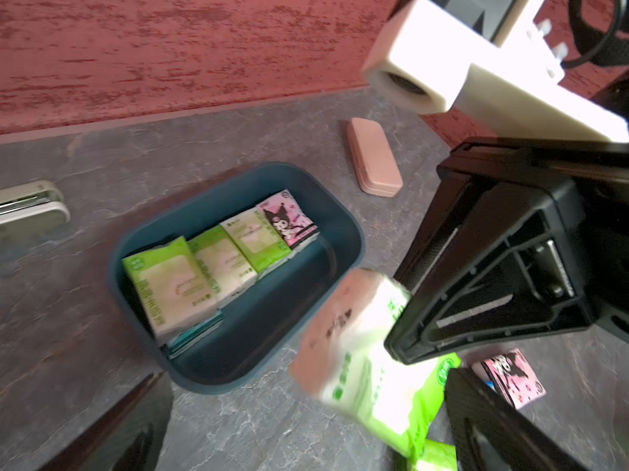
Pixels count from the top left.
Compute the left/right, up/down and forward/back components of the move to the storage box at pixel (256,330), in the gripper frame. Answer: 55 mm to the left; 147 mm down; 162 mm forward.
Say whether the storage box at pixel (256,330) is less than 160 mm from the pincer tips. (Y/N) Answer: N.
